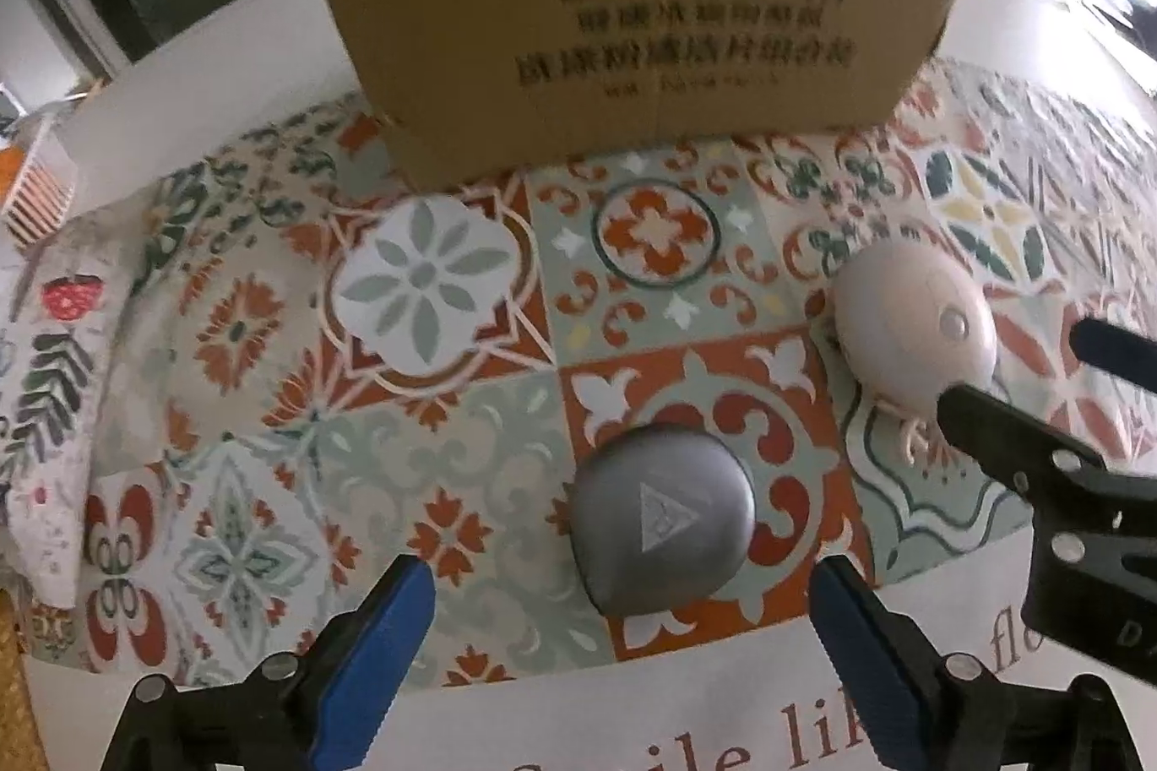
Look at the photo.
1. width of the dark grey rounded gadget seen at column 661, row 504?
5.2 cm
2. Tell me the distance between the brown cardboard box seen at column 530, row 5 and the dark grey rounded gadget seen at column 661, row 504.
15.4 cm
